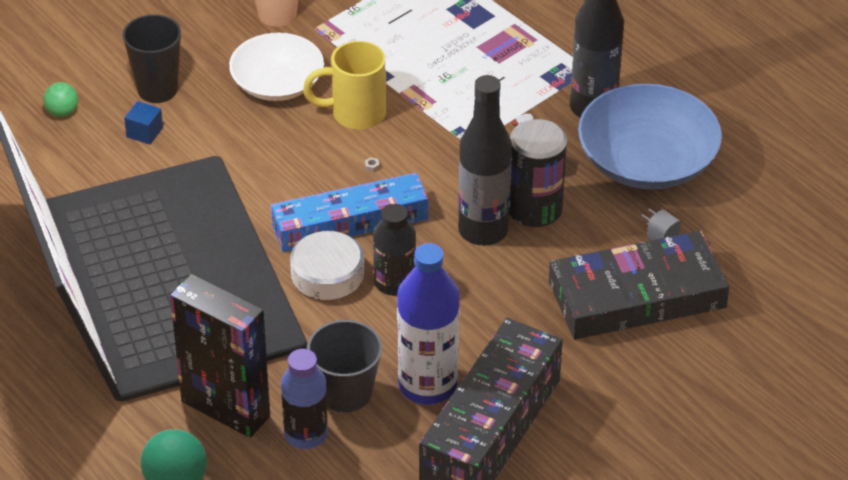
In this picture, how far from the camera is the laptop seen at (145, 257) (feet)? Round it. Leave out the unit.
Answer:
9
In this picture, how far from the camera is the ball seen at (173, 457) (feet)? Round it. Leave out the unit.
Answer:
8
In this picture, how far from the camera is the can seen at (327, 265) (feet)? Round it. Leave out the unit.
Answer:
9
